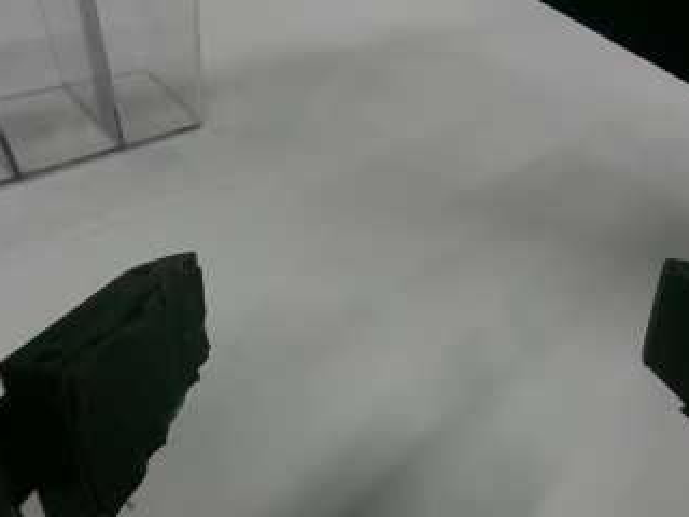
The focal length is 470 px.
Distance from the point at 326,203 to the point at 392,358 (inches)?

3.3 in

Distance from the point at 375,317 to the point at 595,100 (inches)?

11.6 in

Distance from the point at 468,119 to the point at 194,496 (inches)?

10.2 in

